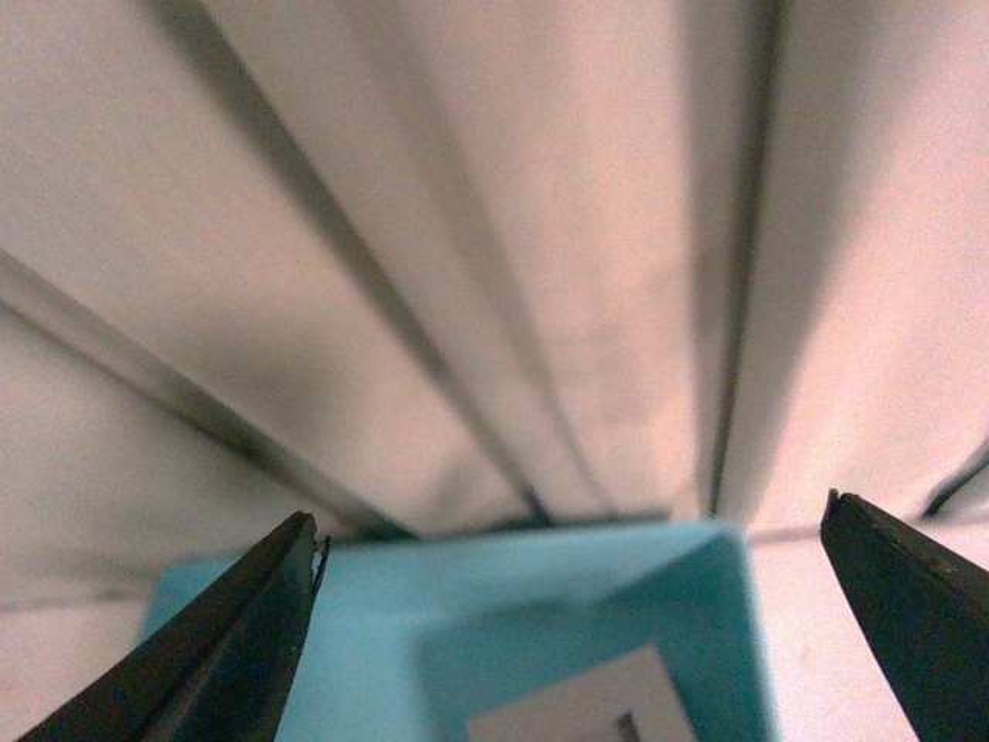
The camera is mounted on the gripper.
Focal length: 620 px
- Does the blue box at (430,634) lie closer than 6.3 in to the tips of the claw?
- Nope
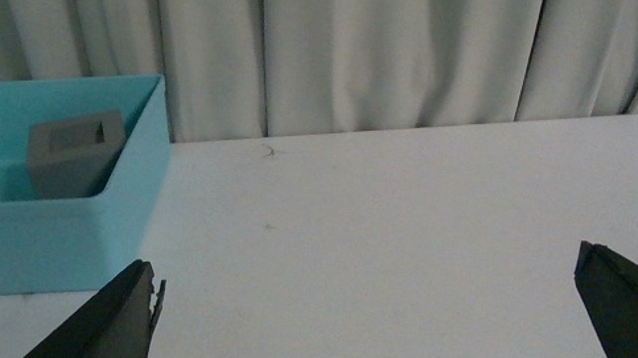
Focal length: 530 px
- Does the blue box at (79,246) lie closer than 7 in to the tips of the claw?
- Nope
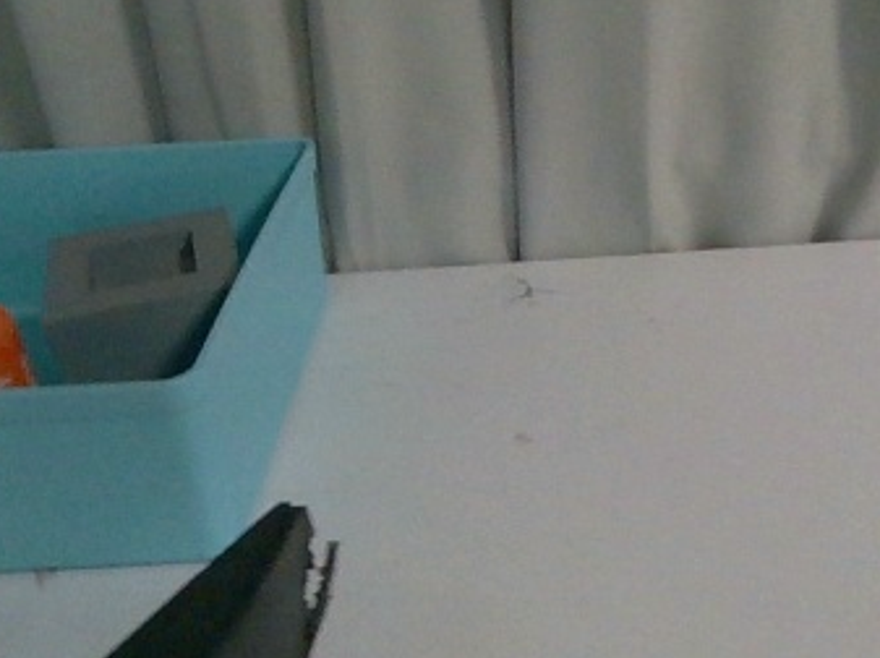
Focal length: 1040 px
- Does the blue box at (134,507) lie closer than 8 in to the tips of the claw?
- Nope
